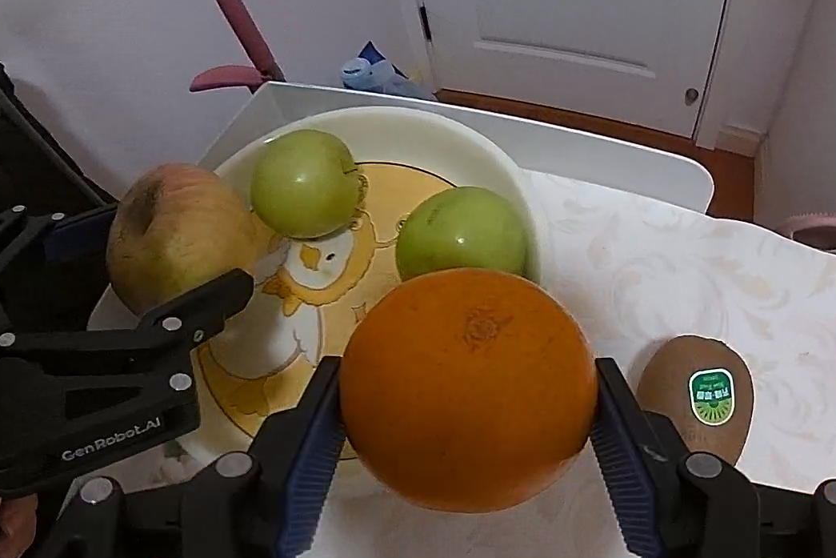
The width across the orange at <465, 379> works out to 5.5 centimeters.
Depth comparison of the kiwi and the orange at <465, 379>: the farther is the kiwi.
